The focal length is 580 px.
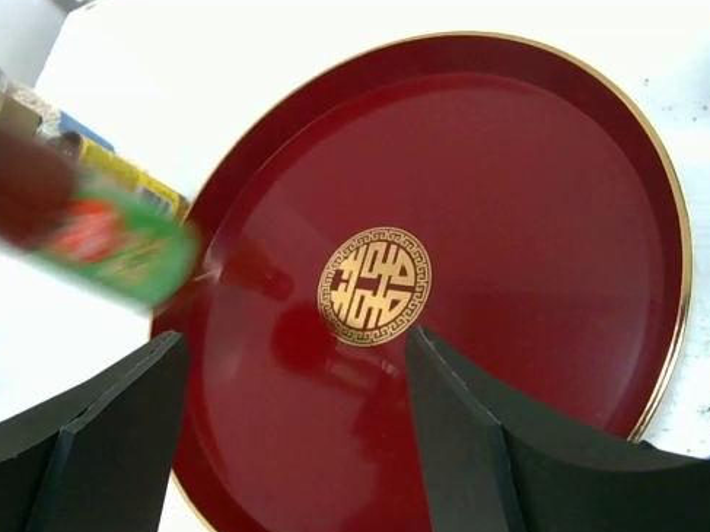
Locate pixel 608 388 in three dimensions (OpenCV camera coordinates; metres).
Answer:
(0.104, 0.050, 0.241)

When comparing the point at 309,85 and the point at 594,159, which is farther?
the point at 309,85

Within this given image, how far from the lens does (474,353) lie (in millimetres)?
276

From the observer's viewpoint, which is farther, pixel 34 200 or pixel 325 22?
pixel 325 22

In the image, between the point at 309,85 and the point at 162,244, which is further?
the point at 309,85

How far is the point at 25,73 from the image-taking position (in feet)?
2.49

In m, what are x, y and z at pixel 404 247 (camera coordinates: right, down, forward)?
(0.027, -0.010, 0.321)

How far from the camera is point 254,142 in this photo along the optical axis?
39.6 centimetres

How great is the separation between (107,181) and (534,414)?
224mm

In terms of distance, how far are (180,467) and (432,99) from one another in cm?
26.1

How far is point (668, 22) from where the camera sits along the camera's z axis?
0.980 feet

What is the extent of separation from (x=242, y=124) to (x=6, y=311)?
0.979ft

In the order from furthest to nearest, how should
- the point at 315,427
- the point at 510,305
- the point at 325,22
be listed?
the point at 325,22 > the point at 315,427 > the point at 510,305

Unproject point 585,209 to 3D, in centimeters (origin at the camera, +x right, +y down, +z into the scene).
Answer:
(10.8, -2.7, 27.7)

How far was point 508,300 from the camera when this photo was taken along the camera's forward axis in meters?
0.28

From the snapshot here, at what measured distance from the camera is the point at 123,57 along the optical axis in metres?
0.60

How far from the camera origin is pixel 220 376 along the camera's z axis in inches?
13.80

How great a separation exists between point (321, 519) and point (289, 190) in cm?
20.7

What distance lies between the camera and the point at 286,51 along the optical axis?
0.45 metres

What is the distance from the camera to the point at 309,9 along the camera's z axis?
1.507 feet

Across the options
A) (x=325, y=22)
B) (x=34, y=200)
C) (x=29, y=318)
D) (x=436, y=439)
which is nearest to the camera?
(x=436, y=439)

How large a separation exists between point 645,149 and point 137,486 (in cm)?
24.4

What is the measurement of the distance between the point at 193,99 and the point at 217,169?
137 mm
